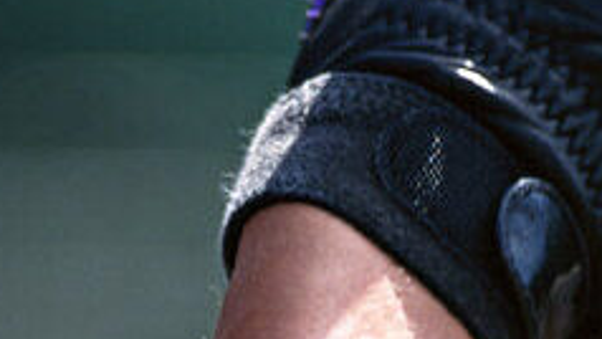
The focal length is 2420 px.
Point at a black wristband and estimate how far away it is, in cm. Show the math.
Position in the image: (428, 208)
Edges: (274, 104), (583, 314)
Apparent size = √((583 − 274)² + (314 − 104)²) = 374 px
True size ≈ 6.5 cm
Depth = focal length × true size / apparent size = 2420 × 6.5 / 374 = 42.1 cm
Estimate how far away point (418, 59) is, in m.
0.43
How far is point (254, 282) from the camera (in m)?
0.40
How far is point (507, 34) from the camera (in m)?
0.44
